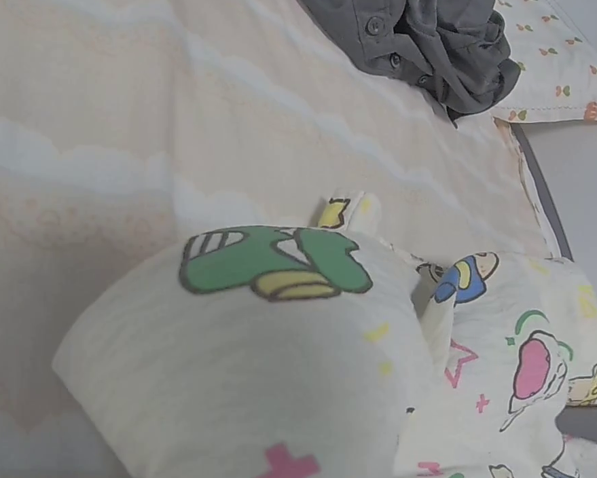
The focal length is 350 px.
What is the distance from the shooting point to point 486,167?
16.68 inches

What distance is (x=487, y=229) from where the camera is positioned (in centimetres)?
32.5

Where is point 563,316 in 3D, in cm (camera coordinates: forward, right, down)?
(16.0, 14.5, 3.9)

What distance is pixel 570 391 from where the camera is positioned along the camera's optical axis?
0.15 m

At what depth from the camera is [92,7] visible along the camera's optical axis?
0.12 meters

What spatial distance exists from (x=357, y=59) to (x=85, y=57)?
0.657 ft

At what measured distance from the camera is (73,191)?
0.298 ft

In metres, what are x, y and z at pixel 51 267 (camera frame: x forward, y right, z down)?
(0.080, -0.063, 0.006)

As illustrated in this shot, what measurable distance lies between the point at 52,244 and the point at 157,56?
0.290 feet

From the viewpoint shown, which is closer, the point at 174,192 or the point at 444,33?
the point at 174,192

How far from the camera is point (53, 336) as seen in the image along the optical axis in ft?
0.24

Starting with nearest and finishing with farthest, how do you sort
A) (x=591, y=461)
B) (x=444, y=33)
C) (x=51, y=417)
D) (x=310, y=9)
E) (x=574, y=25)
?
1. (x=51, y=417)
2. (x=591, y=461)
3. (x=310, y=9)
4. (x=444, y=33)
5. (x=574, y=25)

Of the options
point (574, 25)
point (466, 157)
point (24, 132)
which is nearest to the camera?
point (24, 132)

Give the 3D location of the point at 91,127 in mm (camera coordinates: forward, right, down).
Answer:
(101, -65, -36)

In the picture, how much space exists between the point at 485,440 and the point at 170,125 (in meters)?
0.21

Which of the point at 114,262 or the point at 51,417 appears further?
the point at 114,262

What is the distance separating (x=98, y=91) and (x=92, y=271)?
63 mm

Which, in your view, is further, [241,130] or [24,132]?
[241,130]

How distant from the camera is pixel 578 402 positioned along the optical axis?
0.489 feet

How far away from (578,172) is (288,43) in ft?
2.71

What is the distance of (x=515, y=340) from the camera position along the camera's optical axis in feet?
0.57

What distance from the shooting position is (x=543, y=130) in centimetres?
77.2

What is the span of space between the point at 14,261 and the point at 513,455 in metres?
0.25
